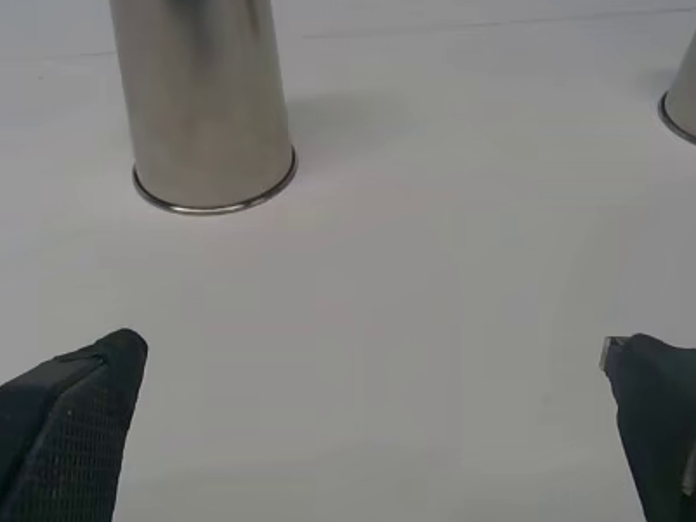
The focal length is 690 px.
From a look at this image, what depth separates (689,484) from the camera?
78 mm

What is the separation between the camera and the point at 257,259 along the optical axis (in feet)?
0.69

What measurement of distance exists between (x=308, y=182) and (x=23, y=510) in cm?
18.7

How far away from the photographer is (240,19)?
0.20 metres

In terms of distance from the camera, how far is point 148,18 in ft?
0.64

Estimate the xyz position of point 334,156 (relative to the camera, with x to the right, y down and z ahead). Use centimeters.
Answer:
(-0.5, -3.8, 25.2)

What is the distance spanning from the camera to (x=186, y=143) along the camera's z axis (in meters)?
0.22

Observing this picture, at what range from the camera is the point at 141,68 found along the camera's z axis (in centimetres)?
20.6

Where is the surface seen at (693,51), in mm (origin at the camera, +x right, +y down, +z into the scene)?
(124, -76, 255)

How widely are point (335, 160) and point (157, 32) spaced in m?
0.08

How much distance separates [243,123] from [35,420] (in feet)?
0.53

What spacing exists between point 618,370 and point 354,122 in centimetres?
18.9

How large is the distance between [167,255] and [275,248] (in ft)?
0.11

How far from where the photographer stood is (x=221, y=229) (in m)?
0.22

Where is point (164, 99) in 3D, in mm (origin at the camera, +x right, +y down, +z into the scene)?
(-56, -49, 209)

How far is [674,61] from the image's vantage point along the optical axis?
0.30m

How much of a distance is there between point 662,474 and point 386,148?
18.7 cm

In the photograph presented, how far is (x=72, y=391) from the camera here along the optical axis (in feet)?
0.24
